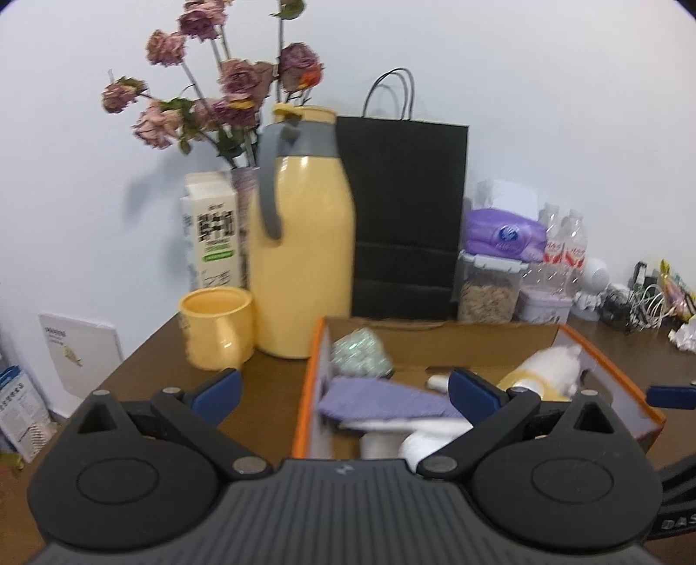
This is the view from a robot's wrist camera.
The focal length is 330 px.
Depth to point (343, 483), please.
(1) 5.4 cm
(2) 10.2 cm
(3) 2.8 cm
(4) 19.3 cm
1
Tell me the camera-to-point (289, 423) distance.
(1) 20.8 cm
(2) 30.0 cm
2
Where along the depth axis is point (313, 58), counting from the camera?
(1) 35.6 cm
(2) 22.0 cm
1
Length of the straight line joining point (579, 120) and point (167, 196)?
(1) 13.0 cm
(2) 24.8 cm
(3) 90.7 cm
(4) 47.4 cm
3
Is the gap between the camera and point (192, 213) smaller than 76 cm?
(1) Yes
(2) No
1
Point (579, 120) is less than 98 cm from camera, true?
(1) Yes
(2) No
1
